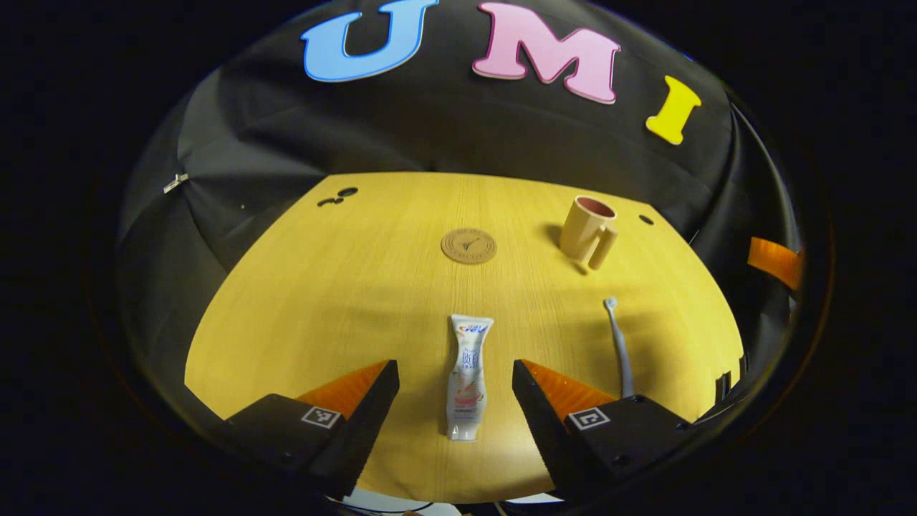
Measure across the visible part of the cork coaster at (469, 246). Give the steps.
Real size ≈ 8.9 cm
Edges: (440, 245), (496, 245)
Size in the image = 496 - 440 = 56 px
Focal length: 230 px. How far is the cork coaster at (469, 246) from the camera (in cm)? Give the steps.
Distance from the camera = focal length × real size / size in the image = 230 × 8.9 / 56 = 36.6 cm
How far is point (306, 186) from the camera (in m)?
0.542
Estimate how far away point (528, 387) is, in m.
0.107
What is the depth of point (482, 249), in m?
0.359
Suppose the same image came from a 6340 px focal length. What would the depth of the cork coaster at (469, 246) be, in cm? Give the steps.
Distance from the camera = focal length × real size / size in the image = 6340 × 8.9 / 56 = 1007.6 cm
